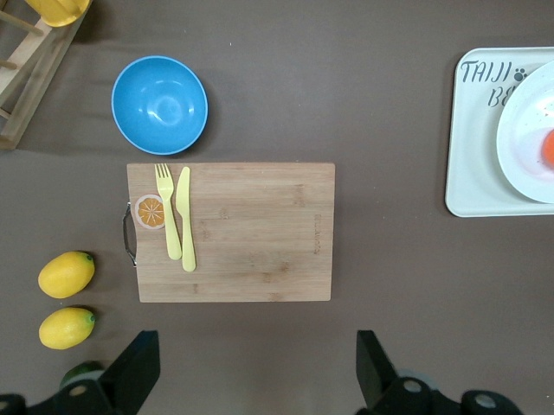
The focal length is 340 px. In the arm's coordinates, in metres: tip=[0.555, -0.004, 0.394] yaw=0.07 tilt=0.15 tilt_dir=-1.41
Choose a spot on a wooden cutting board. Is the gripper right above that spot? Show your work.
Wooden cutting board: pixel (262, 215)
Spot straight below the gripper: (269, 192)
Gap right in the picture: about -0.013 m
Gap up in the picture: about -0.037 m
Picture right, in the arm's axes = (cos(yaw), sin(yaw)) = (cos(0.07), sin(0.07)) = (0.998, 0.070)
Picture up, in the arm's axes = (-sin(yaw), cos(yaw)) = (-0.070, 0.998)
Move = gap right * picture right + gap up * picture up = -0.013 * (0.998, 0.070) + (-0.037) * (-0.070, 0.998) = (-0.010, -0.038) m
Goal = tip + move = (0.555, -0.004) + (-0.010, -0.038) = (0.545, -0.042) m
Length of the move = sqrt((-0.010)^2 + (-0.038)^2) = 0.039 m
Lined up (within 0.02 m)? 0.039 >= 0.02, so no
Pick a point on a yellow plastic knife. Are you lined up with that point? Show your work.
Yellow plastic knife: pixel (183, 186)
Spot straight below the gripper: (269, 192)
Gap right in the picture: about -0.136 m
Gap up in the picture: about 0.015 m
Picture right, in the arm's axes = (cos(yaw), sin(yaw)) = (cos(0.07), sin(0.07)) = (0.998, 0.070)
Picture up, in the arm's axes = (-sin(yaw), cos(yaw)) = (-0.070, 0.998)
Move = gap right * picture right + gap up * picture up = -0.136 * (0.998, 0.070) + 0.015 * (-0.070, 0.998) = (-0.137, 0.005) m
Goal = tip + move = (0.555, -0.004) + (-0.137, 0.005) = (0.418, 0.001) m
Length of the move = sqrt((-0.137)^2 + 0.005^2) = 0.137 m
Lined up (within 0.02 m)? 0.137 >= 0.02, so no
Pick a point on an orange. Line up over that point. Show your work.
Orange: pixel (149, 207)
Spot straight below the gripper: (269, 192)
Gap right in the picture: about -0.194 m
Gap up in the picture: about -0.017 m
Picture right, in the arm's axes = (cos(yaw), sin(yaw)) = (cos(0.07), sin(0.07)) = (0.998, 0.070)
Picture up, in the arm's axes = (-sin(yaw), cos(yaw)) = (-0.070, 0.998)
Move = gap right * picture right + gap up * picture up = -0.194 * (0.998, 0.070) + (-0.017) * (-0.070, 0.998) = (-0.192, -0.031) m
Goal = tip + move = (0.555, -0.004) + (-0.192, -0.031) = (0.363, -0.035) m
Length of the move = sqrt((-0.192)^2 + (-0.031)^2) = 0.194 m
Lined up before the move (within 0.02 m)? 0.194 >= 0.02, so no
